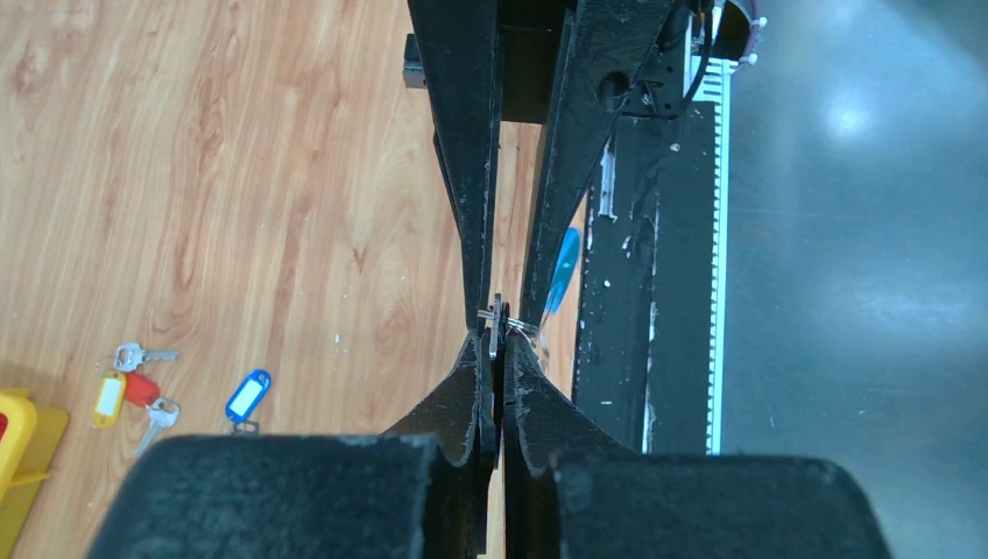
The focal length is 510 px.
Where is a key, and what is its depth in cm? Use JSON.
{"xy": [132, 355], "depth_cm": 43.7}
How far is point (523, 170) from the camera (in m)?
0.480
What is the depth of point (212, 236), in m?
0.461
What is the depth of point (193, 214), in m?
0.464
